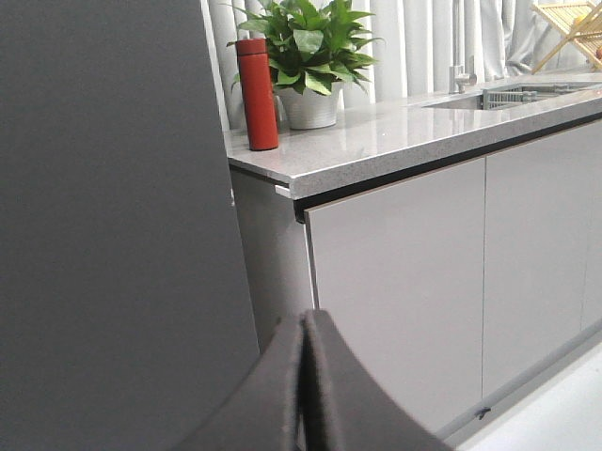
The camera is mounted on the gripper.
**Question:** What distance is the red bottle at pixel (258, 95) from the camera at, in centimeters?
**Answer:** Estimated at 99.2 cm.

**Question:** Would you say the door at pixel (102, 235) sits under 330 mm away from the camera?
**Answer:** No

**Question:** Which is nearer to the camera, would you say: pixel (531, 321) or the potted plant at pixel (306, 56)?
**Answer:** The potted plant at pixel (306, 56), by the look of it.

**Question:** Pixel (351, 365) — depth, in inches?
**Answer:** 3.4 in, roughly.

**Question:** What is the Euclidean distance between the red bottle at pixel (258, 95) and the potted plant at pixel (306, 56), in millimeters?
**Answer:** About 186 mm apart.

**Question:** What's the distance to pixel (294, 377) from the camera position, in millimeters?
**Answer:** The camera is 83 mm from pixel (294, 377).

